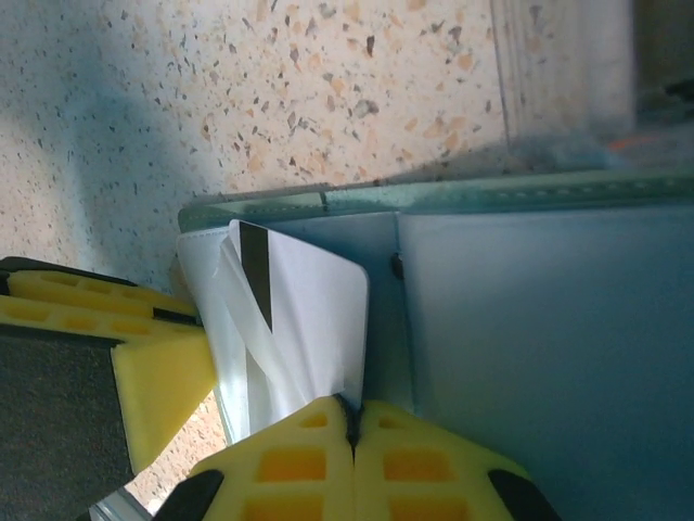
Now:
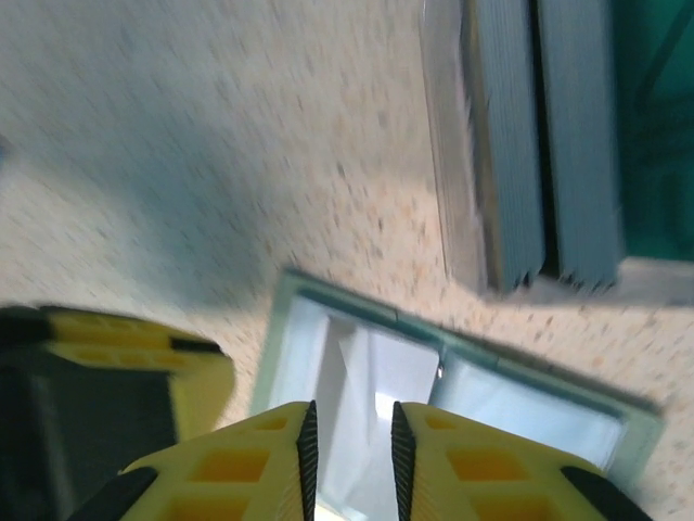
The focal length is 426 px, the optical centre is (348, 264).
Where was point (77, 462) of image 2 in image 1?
moved
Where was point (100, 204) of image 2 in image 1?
[31, 102]
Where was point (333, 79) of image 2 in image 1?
out of view
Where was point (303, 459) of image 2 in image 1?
on the gripper
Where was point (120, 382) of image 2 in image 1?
moved
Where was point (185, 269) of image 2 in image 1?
[122, 182]
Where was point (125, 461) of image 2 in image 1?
moved
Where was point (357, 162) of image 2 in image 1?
out of view
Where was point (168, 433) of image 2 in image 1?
moved
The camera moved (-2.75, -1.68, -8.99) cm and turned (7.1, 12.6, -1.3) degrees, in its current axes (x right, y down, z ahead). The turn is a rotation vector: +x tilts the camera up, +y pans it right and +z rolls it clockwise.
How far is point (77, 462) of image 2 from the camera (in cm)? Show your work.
In image 1: it moved, so can't triangulate
Estimated depth ~ 11.5 cm
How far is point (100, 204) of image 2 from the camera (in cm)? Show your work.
In image 1: (31, 102)
Lens distortion: small
With the camera's turn undone = (31, 102) rotated by (-7.1, -12.6, 1.3) degrees = (-121, 123)
Shift in x = -121 - 100 = -221 px
Pixels from centre = -121 - 348 = -469 px
Depth = (focal length * move right - pixels from centre * move ahead) / shift = (426 * (-2.75) - (-469) * (-8.99)) / (-221) = (-1171.5 - 4216.31) / (-221) = -5387.81 / (-221) = 24.4 cm
